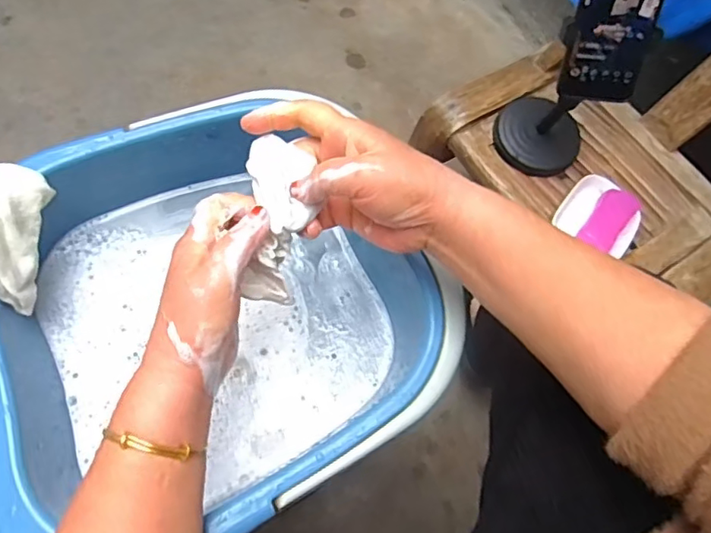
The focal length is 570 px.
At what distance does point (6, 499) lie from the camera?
0.362 metres

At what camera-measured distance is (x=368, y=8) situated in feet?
3.790

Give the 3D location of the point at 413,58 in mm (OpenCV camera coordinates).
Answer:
(116, -425, 1118)

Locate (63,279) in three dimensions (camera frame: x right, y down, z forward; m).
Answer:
(-0.263, 0.011, 0.497)

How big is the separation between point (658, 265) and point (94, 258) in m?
0.643

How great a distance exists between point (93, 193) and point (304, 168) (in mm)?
277

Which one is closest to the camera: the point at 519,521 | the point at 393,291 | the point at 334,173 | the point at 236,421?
the point at 334,173

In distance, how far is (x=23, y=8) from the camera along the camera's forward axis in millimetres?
1045

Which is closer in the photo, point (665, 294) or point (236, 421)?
point (665, 294)

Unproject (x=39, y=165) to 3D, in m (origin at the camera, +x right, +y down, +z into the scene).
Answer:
(-0.256, -0.082, 0.433)

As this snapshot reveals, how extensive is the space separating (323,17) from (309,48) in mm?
102

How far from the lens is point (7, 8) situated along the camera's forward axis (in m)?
1.034

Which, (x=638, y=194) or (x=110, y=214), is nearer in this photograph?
(x=110, y=214)

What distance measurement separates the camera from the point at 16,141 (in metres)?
0.947

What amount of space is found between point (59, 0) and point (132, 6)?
0.154m

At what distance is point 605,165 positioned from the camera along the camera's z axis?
0.779 meters

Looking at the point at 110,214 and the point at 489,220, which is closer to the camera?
the point at 489,220

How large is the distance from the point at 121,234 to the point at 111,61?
0.681 m

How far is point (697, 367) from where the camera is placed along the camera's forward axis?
30.9cm

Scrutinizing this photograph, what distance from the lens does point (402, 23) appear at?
114.8 centimetres

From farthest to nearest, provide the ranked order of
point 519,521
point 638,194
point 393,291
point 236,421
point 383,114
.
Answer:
point 383,114 → point 638,194 → point 393,291 → point 236,421 → point 519,521

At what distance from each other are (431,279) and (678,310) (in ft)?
0.533

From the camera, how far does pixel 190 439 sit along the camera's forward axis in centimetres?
33.7
